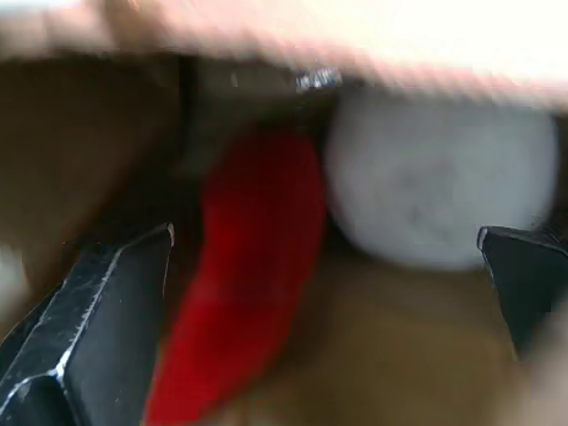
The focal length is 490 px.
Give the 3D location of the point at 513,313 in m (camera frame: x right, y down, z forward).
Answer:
(0.044, 0.020, 0.093)

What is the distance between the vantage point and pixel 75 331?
61 mm

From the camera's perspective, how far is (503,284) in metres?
0.10

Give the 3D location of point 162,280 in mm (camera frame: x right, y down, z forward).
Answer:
(-23, 13, 94)

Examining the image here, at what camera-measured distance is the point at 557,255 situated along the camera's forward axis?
0.260ft

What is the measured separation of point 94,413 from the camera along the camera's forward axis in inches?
2.48

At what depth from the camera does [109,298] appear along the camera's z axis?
0.226 ft

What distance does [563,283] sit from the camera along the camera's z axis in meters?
0.08

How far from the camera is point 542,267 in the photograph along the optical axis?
3.27 inches

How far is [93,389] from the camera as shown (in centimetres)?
6.3

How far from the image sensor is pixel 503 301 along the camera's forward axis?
3.86 inches

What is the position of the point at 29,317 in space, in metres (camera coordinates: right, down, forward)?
(-0.034, 0.014, 0.065)
